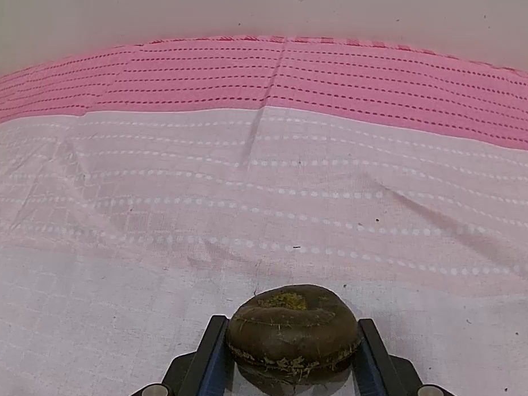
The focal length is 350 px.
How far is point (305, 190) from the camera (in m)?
0.17
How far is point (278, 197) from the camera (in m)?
0.17
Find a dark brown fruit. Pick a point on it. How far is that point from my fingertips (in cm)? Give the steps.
Where the fingertips would meet: at (293, 334), depth ~ 12.9 cm
Dark brown fruit: at (292, 337), depth ~ 9.7 cm
Ahead = object depth - fingertip depth = 9.7 - 12.9 = -3.2 cm
Right of the fingertips ~ -0.1 cm
Down from the fingertips ~ -0.8 cm
Distance = sqrt(ahead**2 + right**2 + down**2) = sqrt((-3.2)**2 + (-0.1)**2 + (-0.8)**2) = 3.3 cm
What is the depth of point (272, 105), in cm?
22.6
